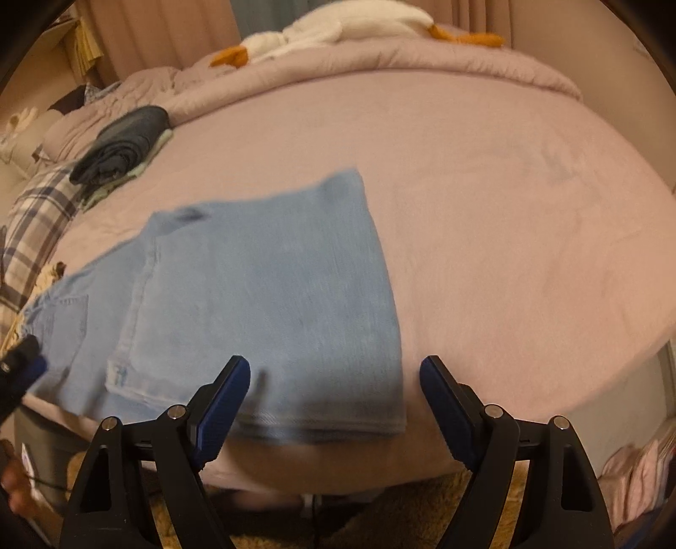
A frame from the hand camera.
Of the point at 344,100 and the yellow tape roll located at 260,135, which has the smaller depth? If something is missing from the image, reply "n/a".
n/a
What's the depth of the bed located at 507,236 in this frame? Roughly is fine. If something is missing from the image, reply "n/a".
The bed located at 507,236 is at a depth of 16cm.
